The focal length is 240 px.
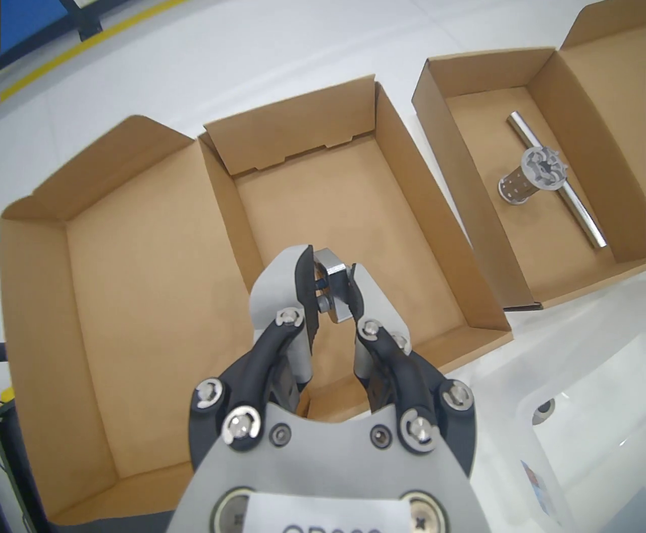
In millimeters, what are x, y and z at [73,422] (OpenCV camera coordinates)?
(-236, 150, 212)

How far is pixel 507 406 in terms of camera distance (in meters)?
0.263

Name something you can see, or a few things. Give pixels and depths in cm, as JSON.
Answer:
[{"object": "small silver metal block", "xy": [332, 282], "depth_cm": 12.6}]

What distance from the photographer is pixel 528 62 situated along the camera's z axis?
30.6cm

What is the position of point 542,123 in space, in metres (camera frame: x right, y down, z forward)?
(0.338, -0.215, 0.332)

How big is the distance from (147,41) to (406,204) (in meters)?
0.563

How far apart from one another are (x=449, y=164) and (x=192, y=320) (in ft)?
1.140

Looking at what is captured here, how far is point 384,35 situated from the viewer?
380 mm

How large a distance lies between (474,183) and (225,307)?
0.980 ft

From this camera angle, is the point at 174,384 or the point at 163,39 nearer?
the point at 174,384

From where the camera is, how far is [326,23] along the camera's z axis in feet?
1.286

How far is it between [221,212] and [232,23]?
16.62 inches

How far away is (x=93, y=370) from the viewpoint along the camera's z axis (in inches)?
9.59

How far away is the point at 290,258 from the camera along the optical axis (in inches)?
4.58

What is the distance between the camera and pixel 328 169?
12.40 inches

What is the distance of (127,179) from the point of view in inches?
10.31

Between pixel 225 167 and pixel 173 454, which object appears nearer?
pixel 173 454

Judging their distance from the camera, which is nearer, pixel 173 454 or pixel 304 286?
pixel 304 286
